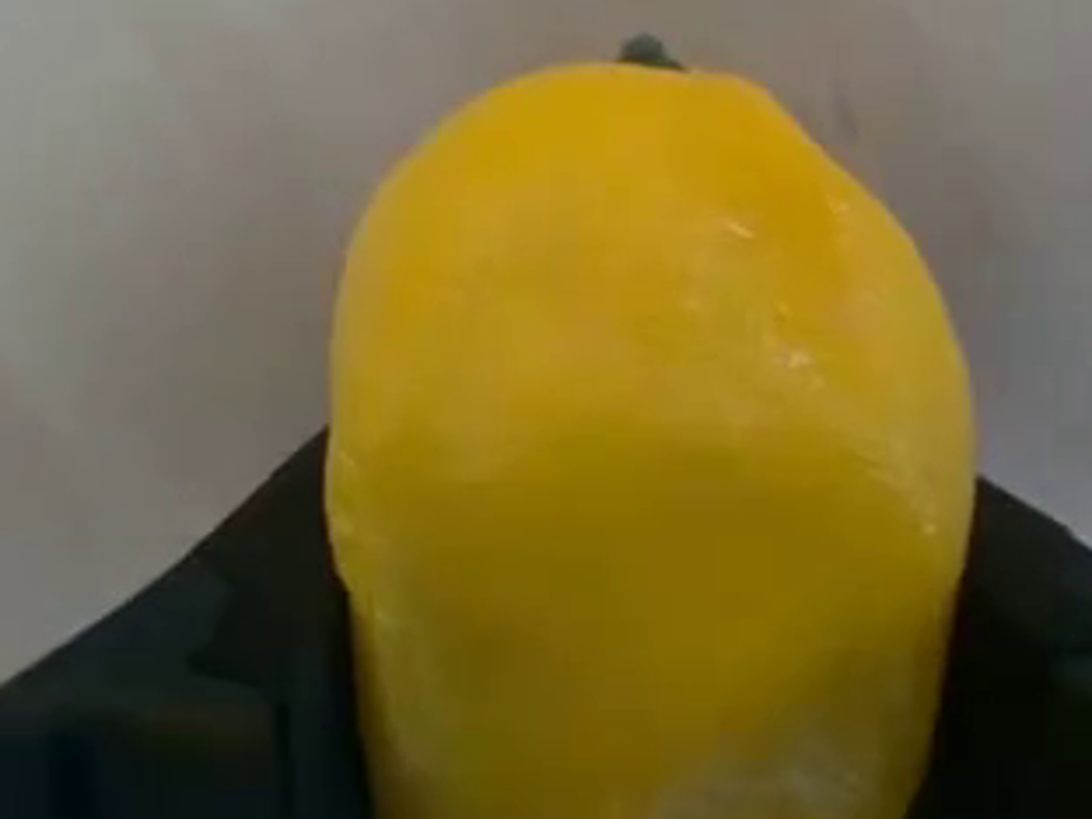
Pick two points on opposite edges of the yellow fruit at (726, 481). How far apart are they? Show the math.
Actual size: about 4.0 cm
Edge pixels: (330, 481), (971, 481)
Size in the image = 971 - 330 = 641 px
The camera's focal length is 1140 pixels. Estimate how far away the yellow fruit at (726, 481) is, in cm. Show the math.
Depth = focal length * actual size / size in the image = 1140 * 4.0 / 641 = 7.1 cm
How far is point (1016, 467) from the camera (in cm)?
10.0
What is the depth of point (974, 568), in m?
0.07
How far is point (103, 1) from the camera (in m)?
0.10
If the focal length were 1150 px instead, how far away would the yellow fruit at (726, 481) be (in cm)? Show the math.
Depth = focal length * actual size / size in the image = 1150 * 4.0 / 641 = 7.2 cm
